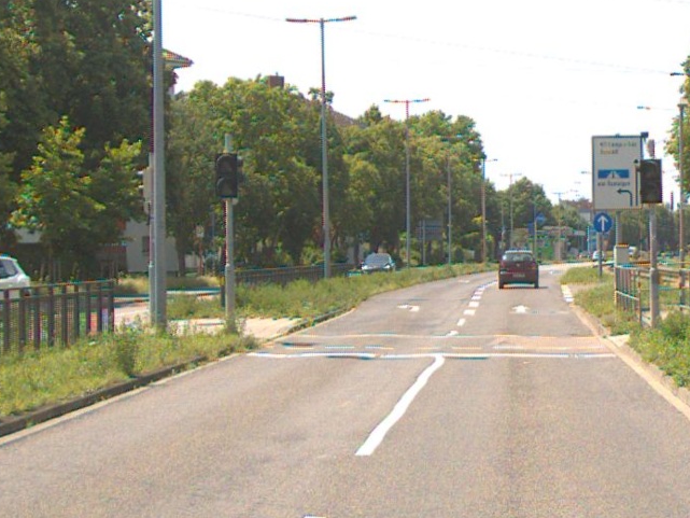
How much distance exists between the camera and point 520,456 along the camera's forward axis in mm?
12642

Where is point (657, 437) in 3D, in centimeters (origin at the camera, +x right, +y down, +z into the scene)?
(251, 138, 1383)

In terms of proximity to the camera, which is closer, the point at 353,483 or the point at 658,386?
the point at 353,483

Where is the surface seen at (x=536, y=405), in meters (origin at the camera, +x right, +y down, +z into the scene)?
(1.86, 1.35, 16.82)

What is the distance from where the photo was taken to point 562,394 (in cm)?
1825

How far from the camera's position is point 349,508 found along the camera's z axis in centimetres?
1034

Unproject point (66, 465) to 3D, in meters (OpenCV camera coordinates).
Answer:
(-1.95, 1.39, 12.66)

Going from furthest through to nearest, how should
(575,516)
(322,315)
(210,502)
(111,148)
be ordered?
(111,148) > (322,315) > (210,502) > (575,516)

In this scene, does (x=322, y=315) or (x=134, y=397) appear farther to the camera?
(x=322, y=315)

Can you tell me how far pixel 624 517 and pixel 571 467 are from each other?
226cm

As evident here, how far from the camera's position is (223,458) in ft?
42.3

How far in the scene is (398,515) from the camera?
10.0 m

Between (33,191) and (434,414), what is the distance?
49789mm

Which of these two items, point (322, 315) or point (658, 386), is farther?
point (322, 315)

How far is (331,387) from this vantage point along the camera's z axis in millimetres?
19775

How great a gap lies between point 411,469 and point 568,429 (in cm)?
297

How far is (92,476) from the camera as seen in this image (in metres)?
11.8

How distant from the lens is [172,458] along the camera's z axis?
42.0 ft

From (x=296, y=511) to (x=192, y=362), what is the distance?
1293 centimetres

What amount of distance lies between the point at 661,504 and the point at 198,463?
3.73 m

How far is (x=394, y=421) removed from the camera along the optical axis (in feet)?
50.7

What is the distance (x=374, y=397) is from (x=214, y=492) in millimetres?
6904

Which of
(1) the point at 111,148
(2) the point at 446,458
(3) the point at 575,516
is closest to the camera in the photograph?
(3) the point at 575,516
